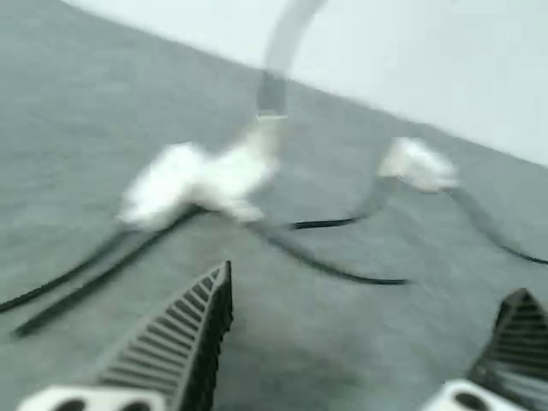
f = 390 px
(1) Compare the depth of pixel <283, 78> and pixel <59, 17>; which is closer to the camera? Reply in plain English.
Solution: Of pixel <283, 78> and pixel <59, 17>, the one in front from the camera's view is pixel <59, 17>.
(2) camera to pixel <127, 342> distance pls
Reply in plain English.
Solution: The camera's distance to pixel <127, 342> comes out to 86mm.
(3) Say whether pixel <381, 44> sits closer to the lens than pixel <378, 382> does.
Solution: No
